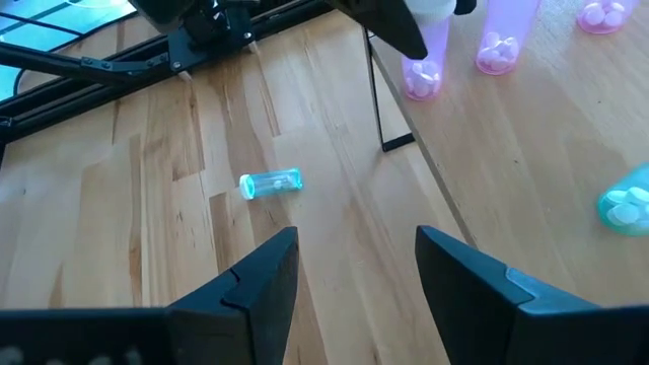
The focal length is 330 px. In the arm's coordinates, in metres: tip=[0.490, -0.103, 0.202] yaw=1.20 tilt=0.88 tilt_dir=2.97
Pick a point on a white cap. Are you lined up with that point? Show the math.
White cap: pixel (429, 16)
Spot straight below the gripper: (397, 312)
Error right in the picture ≈ 0.039 m
Error up in the picture ≈ 0.121 m
Picture right, in the arm's axes = (cos(yaw), sin(yaw)) = (cos(1.20), sin(1.20)) = (0.362, 0.932)
Picture up, in the arm's axes = (-sin(yaw), cos(yaw)) = (-0.932, 0.362)
Move = error right × picture right + error up × picture up = 0.039 × (0.362, 0.932) + 0.121 × (-0.932, 0.362) = (-0.099, 0.080) m
Goal = tip + move = (0.490, -0.103) + (-0.099, 0.080) = (0.391, -0.023) m
Distance to move = √((-0.099)² + 0.080²) = 0.127 m
Lined up (within 0.02 m)? 0.127 ≥ 0.02, so no
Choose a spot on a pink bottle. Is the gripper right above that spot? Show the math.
Pink bottle: pixel (501, 29)
Spot straight below the gripper: (397, 312)
Error right in the picture ≈ 0.080 m
Error up in the picture ≈ 0.129 m
Picture right, in the arm's axes = (cos(yaw), sin(yaw)) = (cos(1.20), sin(1.20)) = (0.362, 0.932)
Picture up, in the arm's axes = (-sin(yaw), cos(yaw)) = (-0.932, 0.362)
Move = error right × picture right + error up × picture up = 0.080 × (0.362, 0.932) + 0.129 × (-0.932, 0.362) = (-0.091, 0.121) m
Goal = tip + move = (0.490, -0.103) + (-0.091, 0.121) = (0.399, 0.018) m
Distance to move = √((-0.091)² + 0.121²) = 0.151 m
Lined up (within 0.02 m)? 0.151 ≥ 0.02, so no
